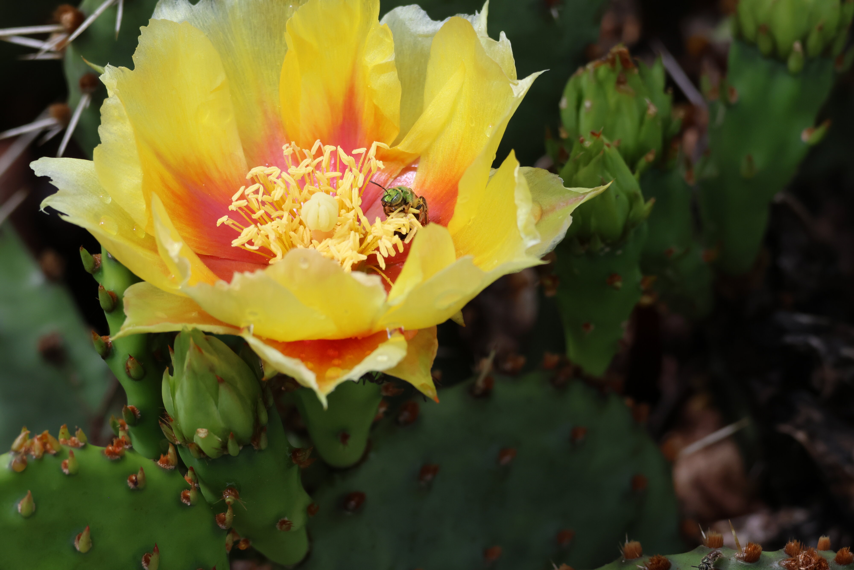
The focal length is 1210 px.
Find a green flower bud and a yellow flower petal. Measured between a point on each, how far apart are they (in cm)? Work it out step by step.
Green flower bud: at (212, 396), depth ~ 15.2 cm
Yellow flower petal: at (184, 131), depth ~ 17.1 cm
Difference in the image plane ~ 3.6 cm
Depth difference = 17.1 - 15.2 = 1.9 cm
Distance = sqrt(difference in the image plane**2 + depth difference**2) = sqrt(3.6**2 + 1.9**2) = 4.1 cm
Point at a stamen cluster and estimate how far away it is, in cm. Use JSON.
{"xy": [297, 222], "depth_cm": 18.2}
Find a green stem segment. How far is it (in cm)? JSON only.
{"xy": [130, 355], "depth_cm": 16.9}
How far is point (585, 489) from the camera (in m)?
0.207
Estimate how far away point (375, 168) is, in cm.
18.6
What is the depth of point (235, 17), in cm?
17.7
